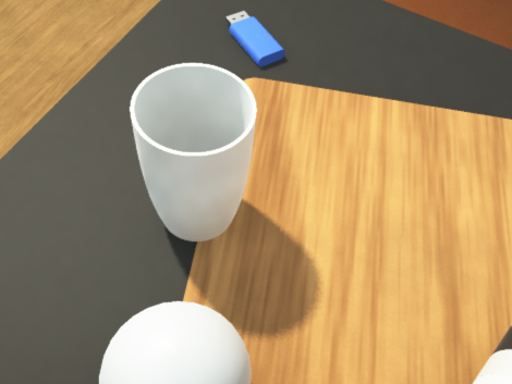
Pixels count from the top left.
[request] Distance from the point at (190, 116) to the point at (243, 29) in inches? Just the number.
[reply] 4.7
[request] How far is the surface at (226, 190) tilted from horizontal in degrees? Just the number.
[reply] 88
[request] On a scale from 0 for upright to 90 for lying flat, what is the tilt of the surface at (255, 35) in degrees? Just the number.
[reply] 90
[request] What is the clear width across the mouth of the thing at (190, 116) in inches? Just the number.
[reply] 1.9
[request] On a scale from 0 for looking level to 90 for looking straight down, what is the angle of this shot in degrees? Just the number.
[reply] 55
